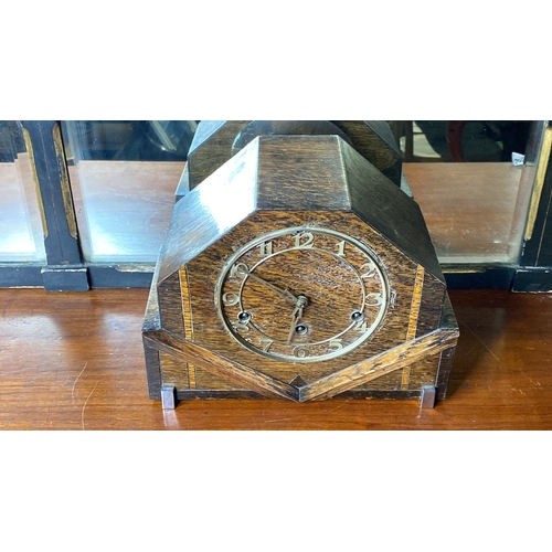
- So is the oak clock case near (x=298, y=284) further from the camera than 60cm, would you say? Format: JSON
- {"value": true}
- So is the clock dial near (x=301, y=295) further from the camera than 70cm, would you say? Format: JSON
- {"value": true}
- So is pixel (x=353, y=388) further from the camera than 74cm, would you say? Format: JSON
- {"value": true}
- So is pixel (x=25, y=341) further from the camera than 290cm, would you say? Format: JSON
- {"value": false}
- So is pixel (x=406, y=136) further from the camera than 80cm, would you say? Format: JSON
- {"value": true}
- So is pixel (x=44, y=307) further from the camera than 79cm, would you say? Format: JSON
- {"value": true}
